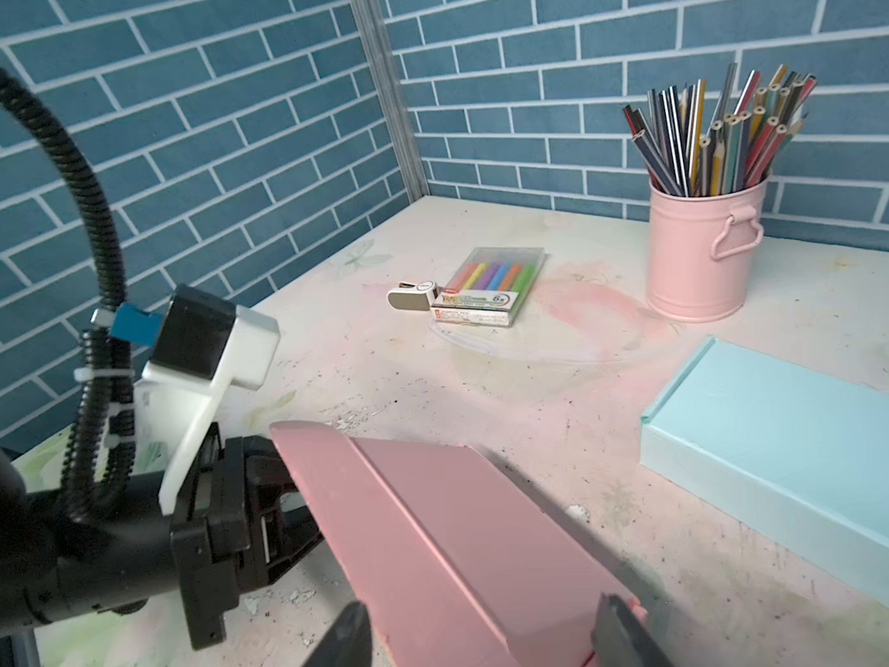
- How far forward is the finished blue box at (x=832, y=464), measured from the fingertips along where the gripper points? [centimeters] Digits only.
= 13.8
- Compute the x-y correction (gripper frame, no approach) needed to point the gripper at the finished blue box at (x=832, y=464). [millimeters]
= right 207 and down 70
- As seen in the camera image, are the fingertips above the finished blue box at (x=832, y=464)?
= no
